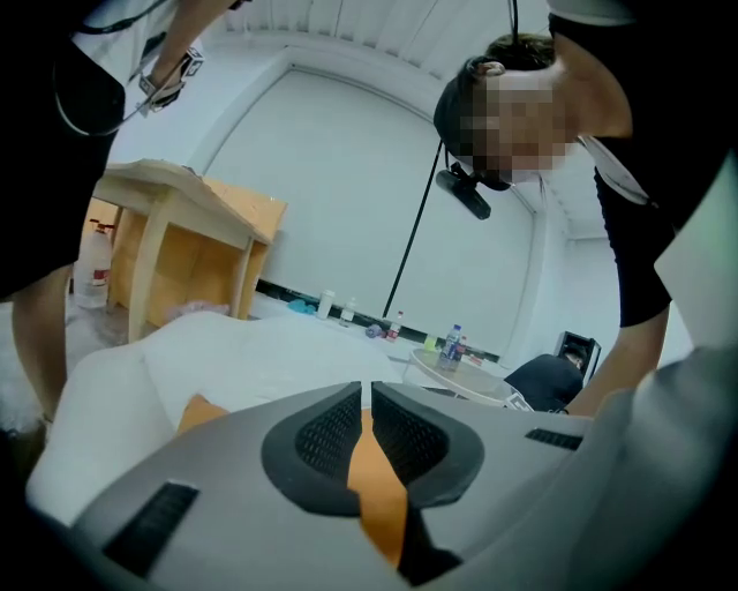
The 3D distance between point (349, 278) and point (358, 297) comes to 0.15 metres.
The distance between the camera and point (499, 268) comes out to 1.62 metres.
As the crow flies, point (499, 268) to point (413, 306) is 1.17 metres.
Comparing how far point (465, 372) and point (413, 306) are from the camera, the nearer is point (465, 372).
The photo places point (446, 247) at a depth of 1.43 metres.
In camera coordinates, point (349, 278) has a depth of 1.26 metres.
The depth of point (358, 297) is 1.29 metres.
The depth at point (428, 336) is 1.32 metres.
